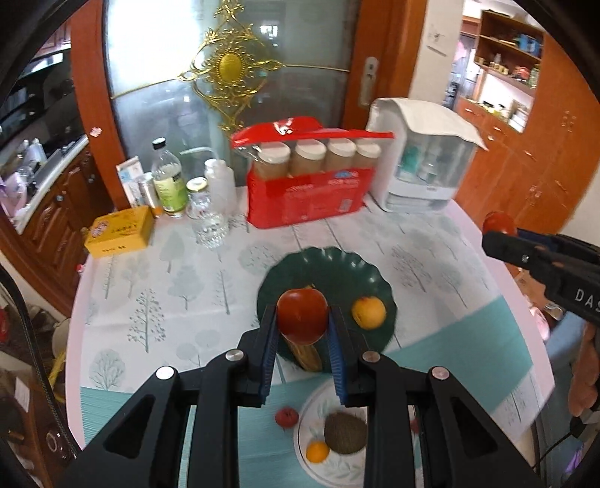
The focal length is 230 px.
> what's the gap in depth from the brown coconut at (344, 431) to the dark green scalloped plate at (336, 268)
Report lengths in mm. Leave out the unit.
216
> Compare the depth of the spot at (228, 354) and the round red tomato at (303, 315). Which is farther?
round red tomato at (303, 315)
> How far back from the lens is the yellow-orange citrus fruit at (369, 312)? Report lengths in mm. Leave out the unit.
347
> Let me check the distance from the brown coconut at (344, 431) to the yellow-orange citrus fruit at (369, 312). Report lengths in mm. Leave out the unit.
187
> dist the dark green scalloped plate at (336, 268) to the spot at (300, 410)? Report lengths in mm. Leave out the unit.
268
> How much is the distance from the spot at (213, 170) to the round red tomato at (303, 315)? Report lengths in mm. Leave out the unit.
446
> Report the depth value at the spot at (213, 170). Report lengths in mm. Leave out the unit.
454
